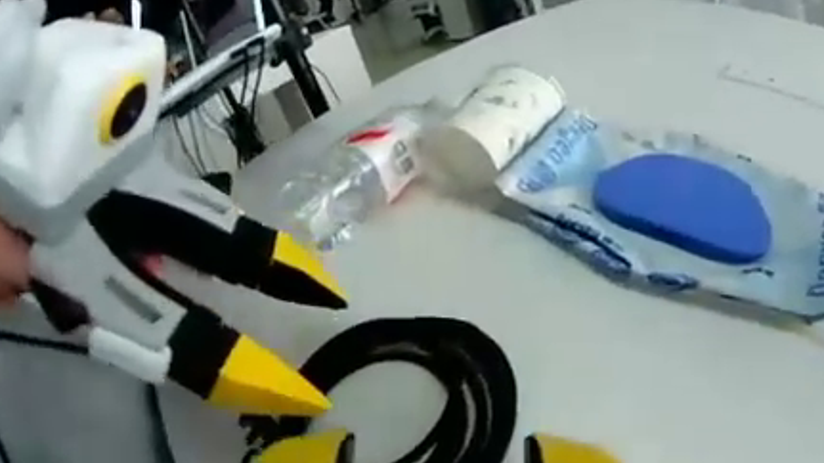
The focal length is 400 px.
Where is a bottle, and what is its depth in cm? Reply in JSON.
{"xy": [362, 175], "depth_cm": 25.7}
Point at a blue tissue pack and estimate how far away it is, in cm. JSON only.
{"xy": [675, 217], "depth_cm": 18.4}
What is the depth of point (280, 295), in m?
0.190
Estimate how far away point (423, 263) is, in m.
0.234
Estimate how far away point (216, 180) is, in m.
0.436
